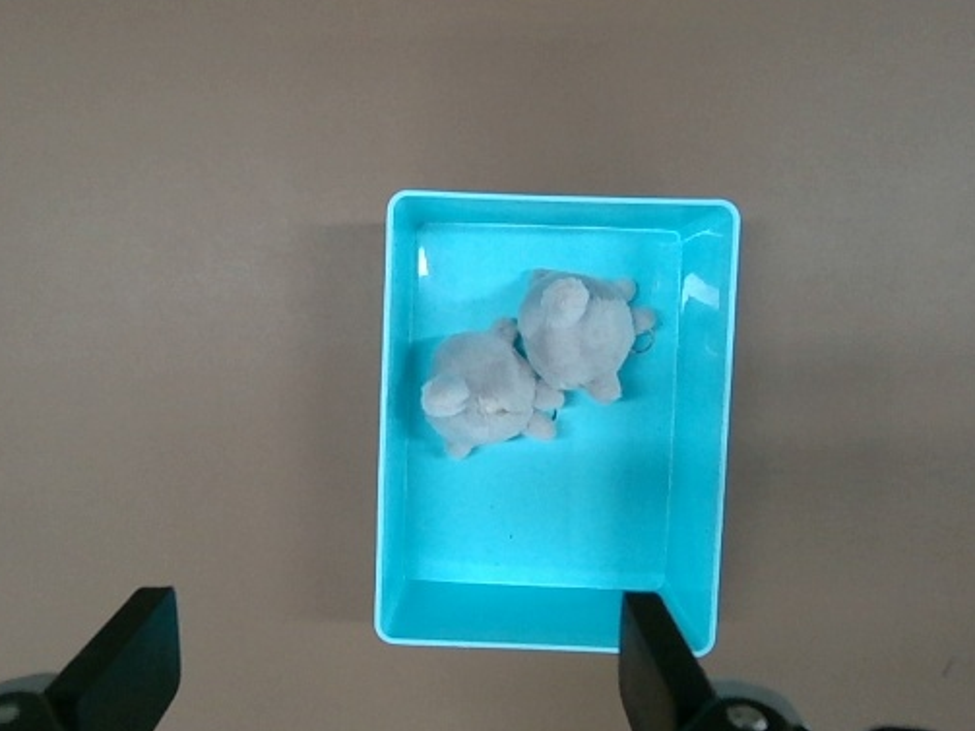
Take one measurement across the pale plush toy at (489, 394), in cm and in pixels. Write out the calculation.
Physical size ≈ 8.6 cm
Edges: (469, 332), (504, 439)
Size in pixels = √((504 − 469)² + (439 − 332)²) = 113 px
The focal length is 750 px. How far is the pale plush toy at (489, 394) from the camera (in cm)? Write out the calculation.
Depth = focal length × physical size / size in pixels = 750 × 8.6 / 113 = 57.1 cm
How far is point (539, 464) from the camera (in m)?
0.628
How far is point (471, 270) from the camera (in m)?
0.622
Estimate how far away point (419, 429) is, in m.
0.629
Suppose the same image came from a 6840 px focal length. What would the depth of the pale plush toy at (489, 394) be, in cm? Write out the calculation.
Depth = focal length × physical size / size in pixels = 6840 × 8.6 / 113 = 520.6 cm
